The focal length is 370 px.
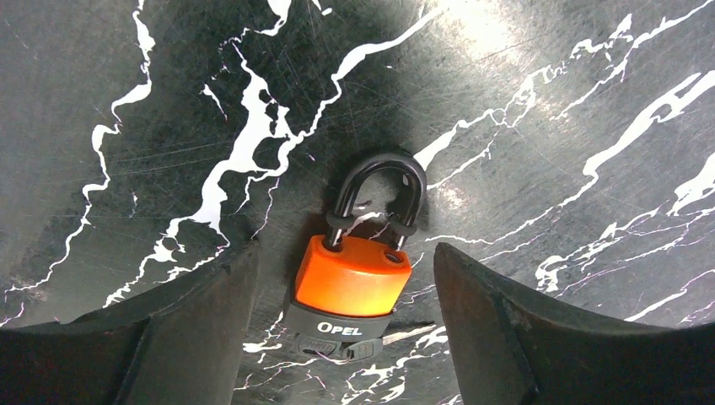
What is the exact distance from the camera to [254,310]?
17.7 centimetres

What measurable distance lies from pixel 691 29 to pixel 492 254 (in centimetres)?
10.4

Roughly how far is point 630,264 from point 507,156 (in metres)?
0.115

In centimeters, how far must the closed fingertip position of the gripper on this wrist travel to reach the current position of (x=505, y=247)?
7.6

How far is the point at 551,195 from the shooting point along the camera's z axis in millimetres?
150

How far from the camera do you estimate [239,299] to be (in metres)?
0.122

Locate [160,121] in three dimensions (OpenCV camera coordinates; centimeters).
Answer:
(-5.8, -2.6, 11.1)

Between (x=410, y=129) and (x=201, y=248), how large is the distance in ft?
0.308

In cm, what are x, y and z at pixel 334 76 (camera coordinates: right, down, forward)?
(-0.5, -3.8, 10.8)

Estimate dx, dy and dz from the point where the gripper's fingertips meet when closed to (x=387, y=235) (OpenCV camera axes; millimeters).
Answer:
(18, -5, 4)

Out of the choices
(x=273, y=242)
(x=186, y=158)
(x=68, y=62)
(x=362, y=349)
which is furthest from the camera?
(x=362, y=349)

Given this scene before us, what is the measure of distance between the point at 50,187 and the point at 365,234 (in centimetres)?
11.3

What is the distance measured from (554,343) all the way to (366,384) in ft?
0.675

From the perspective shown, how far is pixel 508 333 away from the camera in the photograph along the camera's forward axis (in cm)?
8.0

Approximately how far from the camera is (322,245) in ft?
0.454

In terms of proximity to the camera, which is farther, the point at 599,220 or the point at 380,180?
the point at 599,220

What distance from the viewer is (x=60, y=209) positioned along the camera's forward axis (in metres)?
0.127

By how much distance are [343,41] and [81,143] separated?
8.7cm

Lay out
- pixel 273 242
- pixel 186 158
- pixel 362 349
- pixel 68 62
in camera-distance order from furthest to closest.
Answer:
pixel 362 349 → pixel 273 242 → pixel 186 158 → pixel 68 62

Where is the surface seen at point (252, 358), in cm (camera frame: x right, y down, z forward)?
(-5.6, 8.6, 20.5)

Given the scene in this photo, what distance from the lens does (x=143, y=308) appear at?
7.8 centimetres

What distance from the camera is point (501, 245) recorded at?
0.545 ft

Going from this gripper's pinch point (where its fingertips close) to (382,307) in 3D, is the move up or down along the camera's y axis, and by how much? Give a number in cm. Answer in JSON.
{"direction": "down", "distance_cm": 2.4}

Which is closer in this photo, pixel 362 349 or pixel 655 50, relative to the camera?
pixel 655 50

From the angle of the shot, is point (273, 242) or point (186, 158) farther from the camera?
point (273, 242)

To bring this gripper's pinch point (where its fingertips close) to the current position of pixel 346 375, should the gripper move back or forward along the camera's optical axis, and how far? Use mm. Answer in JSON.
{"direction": "forward", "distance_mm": 81}

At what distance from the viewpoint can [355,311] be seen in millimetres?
147
